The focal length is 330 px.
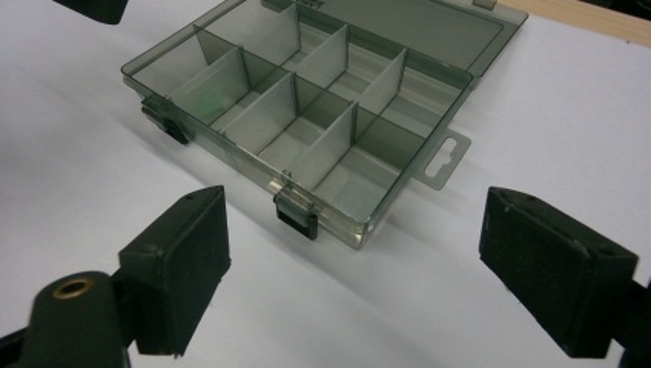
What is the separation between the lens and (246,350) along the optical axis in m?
0.168

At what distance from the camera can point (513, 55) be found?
0.912 ft

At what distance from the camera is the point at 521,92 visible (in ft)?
0.842

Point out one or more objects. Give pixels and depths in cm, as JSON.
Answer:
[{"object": "black latch", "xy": [297, 212], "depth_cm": 17.7}, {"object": "box", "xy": [307, 121], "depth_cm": 24.4}]

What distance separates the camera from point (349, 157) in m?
0.227

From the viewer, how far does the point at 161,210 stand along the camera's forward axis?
210mm

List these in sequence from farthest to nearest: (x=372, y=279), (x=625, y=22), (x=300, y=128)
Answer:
(x=625, y=22) → (x=300, y=128) → (x=372, y=279)

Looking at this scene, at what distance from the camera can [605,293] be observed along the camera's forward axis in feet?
0.208

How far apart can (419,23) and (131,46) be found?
26.3 cm

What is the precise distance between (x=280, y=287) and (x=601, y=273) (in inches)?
5.88

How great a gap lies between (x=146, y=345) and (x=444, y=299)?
0.153 meters

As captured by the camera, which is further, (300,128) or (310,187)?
(300,128)

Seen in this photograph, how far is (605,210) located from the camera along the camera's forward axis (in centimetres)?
20.4

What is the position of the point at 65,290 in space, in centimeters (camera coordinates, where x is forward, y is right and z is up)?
(6.0, -4.7, -1.9)

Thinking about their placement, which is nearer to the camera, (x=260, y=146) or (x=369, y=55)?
(x=260, y=146)

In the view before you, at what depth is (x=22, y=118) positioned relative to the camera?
9.97 inches

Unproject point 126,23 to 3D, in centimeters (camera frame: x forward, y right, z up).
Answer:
(31.8, -19.0, 15.5)

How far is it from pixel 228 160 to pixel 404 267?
0.128 metres
